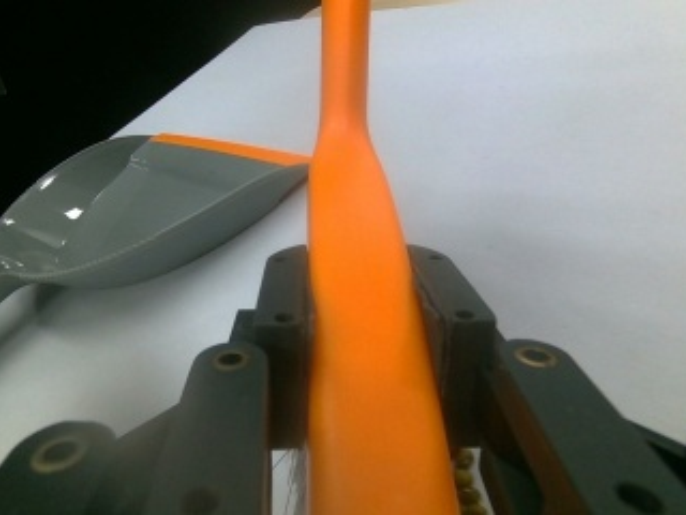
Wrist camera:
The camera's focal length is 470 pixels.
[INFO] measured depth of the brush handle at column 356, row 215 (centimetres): 9.6
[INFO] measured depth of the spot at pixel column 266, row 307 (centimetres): 7.9
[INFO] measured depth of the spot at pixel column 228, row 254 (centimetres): 22.3
